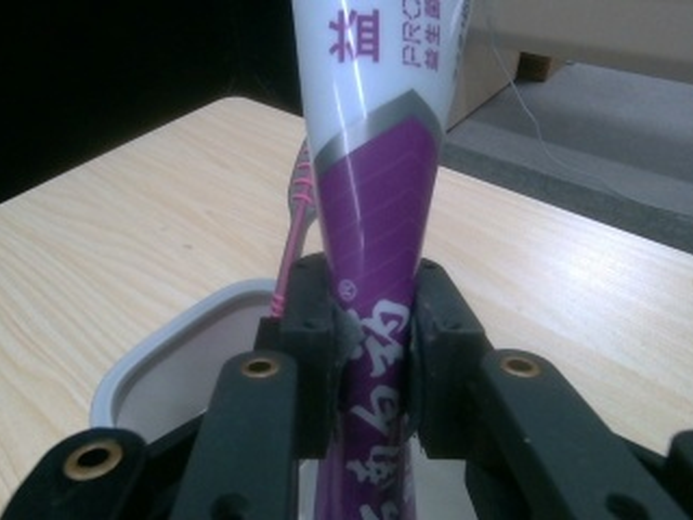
[request] Which one's further back, the point at [144, 304] or the point at [63, 191]?
A) the point at [144, 304]
B) the point at [63, 191]
[reply] B) the point at [63, 191]
[request] Depth estimate for the point at [219, 228], please.
A) 580 millimetres
B) 365 millimetres
C) 1464 millimetres
D) 921 millimetres
[reply] B) 365 millimetres
[request] Next: the point at [633, 185] or the point at [572, 291], which is closer to the camera?
A) the point at [633, 185]
B) the point at [572, 291]
[reply] B) the point at [572, 291]
[request] Range to the point at [349, 215]?
A) 175 millimetres
B) 122 millimetres
C) 85 millimetres
[reply] C) 85 millimetres
[request] Depth to the point at [661, 128], please.
A) 192 millimetres
B) 400 millimetres
C) 1739 millimetres
D) 834 millimetres
[reply] C) 1739 millimetres
[request] From the point at [572, 291], how far is the point at [63, 191]?
A) 419 millimetres
B) 201 millimetres
[reply] A) 419 millimetres
